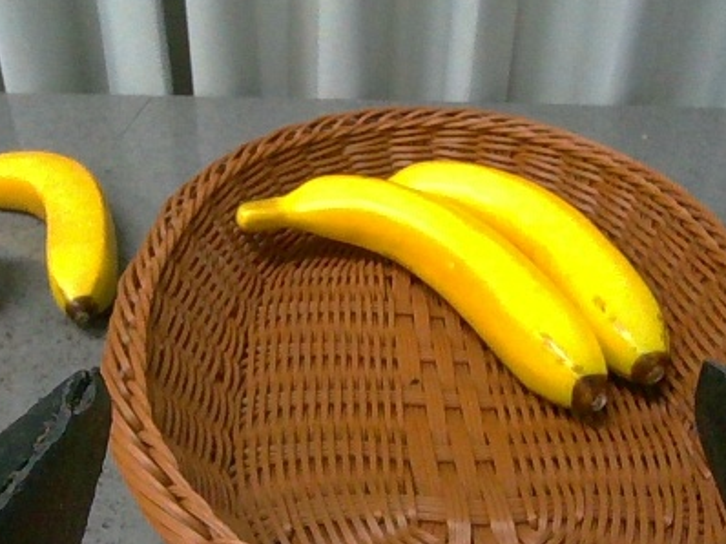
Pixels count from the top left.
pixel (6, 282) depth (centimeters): 38.3
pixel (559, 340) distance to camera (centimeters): 29.8
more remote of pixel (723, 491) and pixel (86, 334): pixel (86, 334)
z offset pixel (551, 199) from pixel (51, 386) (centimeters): 5.3
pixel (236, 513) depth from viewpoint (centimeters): 25.2
